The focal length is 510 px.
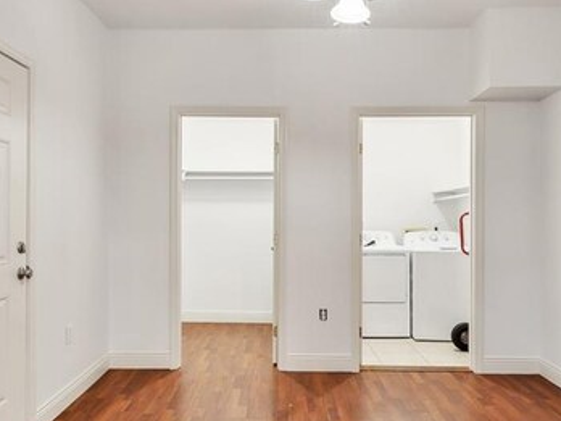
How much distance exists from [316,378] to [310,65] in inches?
93.6

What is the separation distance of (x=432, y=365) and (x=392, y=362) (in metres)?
0.31

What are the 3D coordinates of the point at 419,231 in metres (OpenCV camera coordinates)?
(1.54, 0.23, 5.62)

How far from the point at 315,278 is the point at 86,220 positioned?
1.74 metres

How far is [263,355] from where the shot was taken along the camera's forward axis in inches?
171

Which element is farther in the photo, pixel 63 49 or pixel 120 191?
pixel 120 191

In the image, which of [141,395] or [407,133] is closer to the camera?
[141,395]

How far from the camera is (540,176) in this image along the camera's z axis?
3.91m

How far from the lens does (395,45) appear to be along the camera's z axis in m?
3.93

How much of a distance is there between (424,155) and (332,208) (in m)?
2.53

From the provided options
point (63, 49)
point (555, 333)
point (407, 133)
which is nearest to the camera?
point (63, 49)

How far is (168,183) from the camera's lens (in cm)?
392

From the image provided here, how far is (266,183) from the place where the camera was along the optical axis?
5.65 m

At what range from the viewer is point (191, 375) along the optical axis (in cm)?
379

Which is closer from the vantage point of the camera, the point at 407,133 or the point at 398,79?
the point at 398,79

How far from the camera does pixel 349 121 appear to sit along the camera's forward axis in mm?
3930

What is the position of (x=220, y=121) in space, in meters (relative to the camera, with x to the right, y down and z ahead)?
(-0.68, -1.00, 5.68)

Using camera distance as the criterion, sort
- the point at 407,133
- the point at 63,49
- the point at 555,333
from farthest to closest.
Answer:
the point at 407,133 → the point at 555,333 → the point at 63,49

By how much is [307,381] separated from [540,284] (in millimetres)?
1927

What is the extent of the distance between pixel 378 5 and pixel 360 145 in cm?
101

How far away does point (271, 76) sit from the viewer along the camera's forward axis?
3.94 m

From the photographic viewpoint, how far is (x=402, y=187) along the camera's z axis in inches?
236

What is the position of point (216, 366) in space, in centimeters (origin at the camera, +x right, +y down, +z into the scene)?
(-51, 124, 400)
